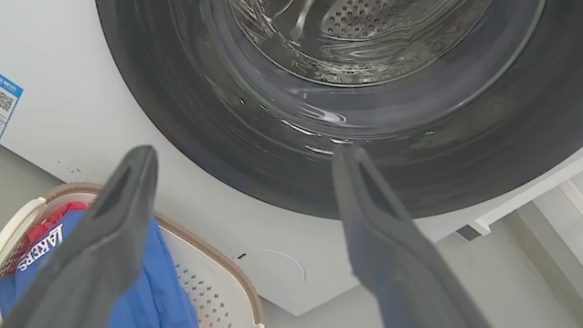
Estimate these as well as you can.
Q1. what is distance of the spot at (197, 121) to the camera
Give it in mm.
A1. I'd say 482 millimetres.

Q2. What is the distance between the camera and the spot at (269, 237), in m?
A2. Its depth is about 0.640 metres.

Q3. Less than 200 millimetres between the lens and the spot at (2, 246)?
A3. No

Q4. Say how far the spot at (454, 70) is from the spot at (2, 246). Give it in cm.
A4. That's roughly 47.5 centimetres.

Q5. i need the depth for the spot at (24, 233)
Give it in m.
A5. 0.436 metres, roughly.

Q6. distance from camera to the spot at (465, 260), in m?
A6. Looks like 1.368 metres.

